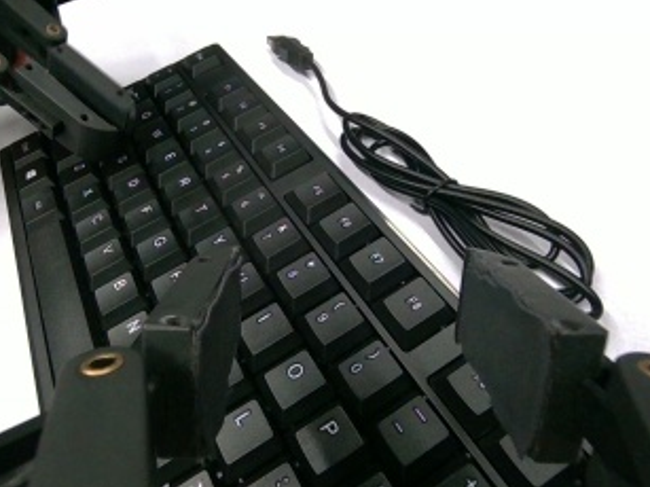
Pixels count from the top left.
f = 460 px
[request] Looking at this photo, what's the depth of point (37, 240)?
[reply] 181 mm
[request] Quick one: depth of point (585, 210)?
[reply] 175 mm
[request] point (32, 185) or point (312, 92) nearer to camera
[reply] point (32, 185)
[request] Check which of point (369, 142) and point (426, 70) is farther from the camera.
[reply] point (426, 70)
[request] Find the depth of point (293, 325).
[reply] 144 mm
